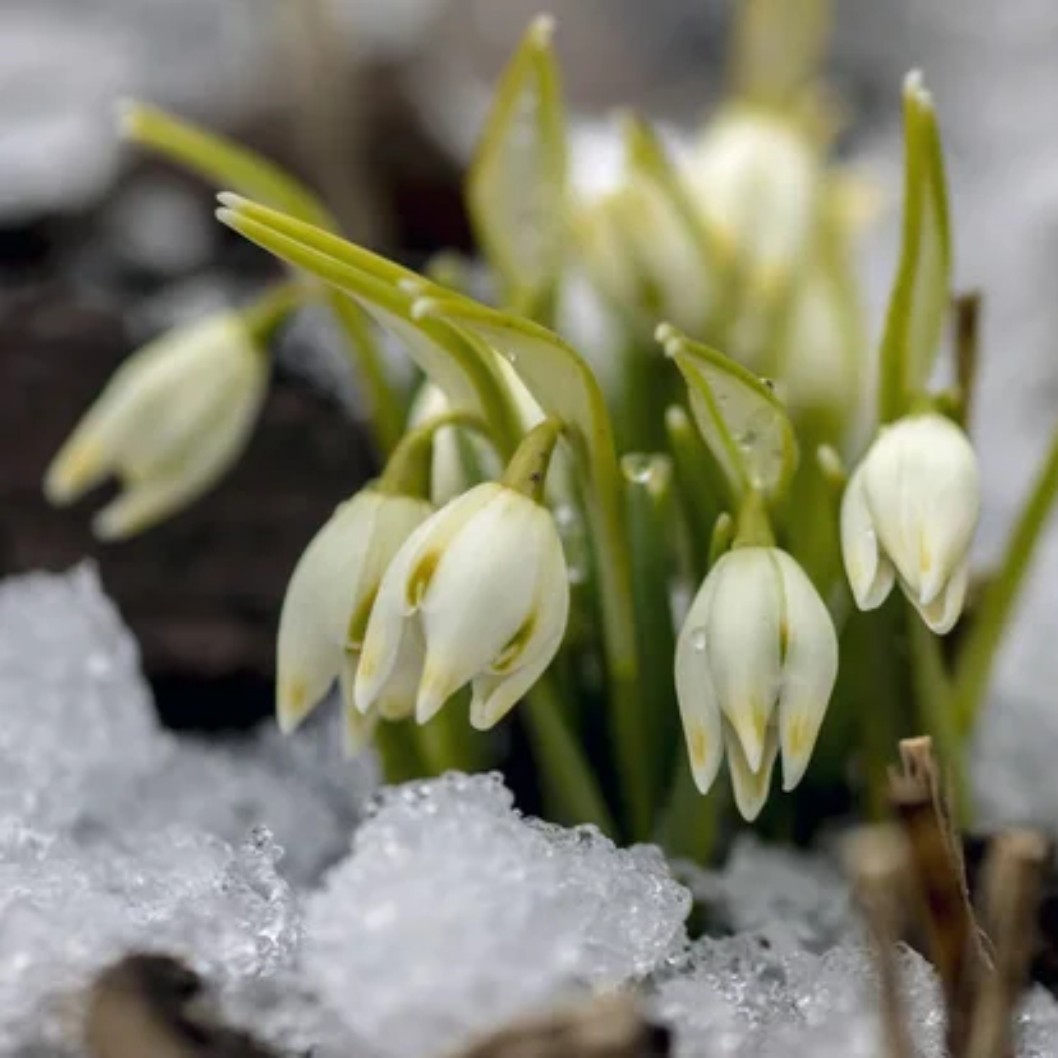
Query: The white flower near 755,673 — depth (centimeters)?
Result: 22.7
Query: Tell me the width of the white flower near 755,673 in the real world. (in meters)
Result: 0.014
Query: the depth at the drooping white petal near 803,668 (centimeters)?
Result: 22.9
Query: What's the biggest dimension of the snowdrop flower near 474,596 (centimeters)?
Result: 2.8
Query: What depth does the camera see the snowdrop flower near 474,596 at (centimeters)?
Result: 22.2
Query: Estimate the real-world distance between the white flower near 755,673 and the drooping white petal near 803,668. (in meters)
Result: 0.005
